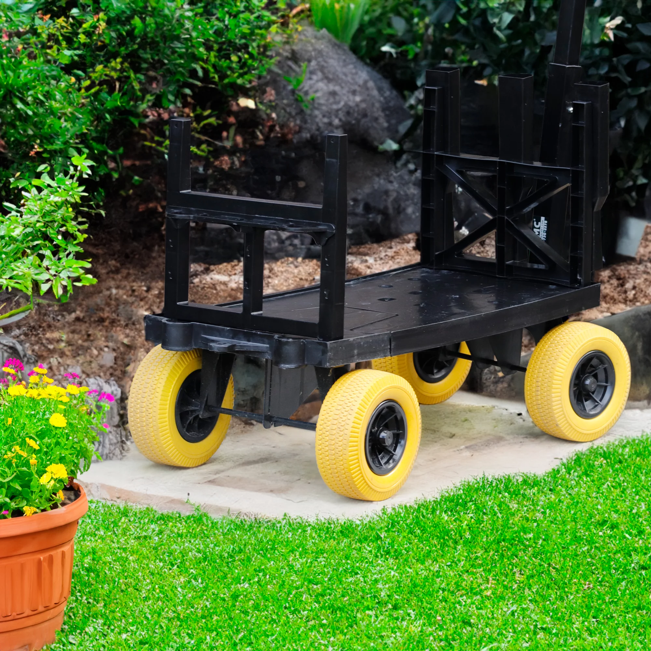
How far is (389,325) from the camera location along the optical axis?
9978 mm

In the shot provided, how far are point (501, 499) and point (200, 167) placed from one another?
544 centimetres

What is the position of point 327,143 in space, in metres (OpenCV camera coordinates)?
(0.01, -0.78, 8.84)

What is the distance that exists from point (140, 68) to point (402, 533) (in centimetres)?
531

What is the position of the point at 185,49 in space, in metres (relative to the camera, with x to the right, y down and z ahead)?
(-0.89, -1.75, 13.08)

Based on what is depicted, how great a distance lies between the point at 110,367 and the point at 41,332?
503mm

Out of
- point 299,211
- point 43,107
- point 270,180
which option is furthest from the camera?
point 270,180

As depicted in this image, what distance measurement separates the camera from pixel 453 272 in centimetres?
1255

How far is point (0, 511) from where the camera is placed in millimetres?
7052

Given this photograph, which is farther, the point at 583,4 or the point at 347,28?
the point at 347,28

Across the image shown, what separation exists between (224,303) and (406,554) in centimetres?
251

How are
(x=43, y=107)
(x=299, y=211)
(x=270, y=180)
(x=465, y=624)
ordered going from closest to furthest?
(x=465, y=624) < (x=299, y=211) < (x=43, y=107) < (x=270, y=180)

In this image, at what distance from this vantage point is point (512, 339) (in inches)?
457

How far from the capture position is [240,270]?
1452 centimetres

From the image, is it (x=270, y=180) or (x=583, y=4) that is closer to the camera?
(x=583, y=4)

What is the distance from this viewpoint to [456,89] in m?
12.4

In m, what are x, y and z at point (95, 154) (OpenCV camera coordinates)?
(-1.47, -1.09, 13.11)

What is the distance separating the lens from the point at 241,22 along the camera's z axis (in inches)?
526

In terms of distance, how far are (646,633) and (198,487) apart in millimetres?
3335

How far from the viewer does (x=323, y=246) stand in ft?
29.9

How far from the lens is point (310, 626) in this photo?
300 inches

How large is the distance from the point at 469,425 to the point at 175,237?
3243 mm

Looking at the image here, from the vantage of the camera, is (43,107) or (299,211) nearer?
(299,211)
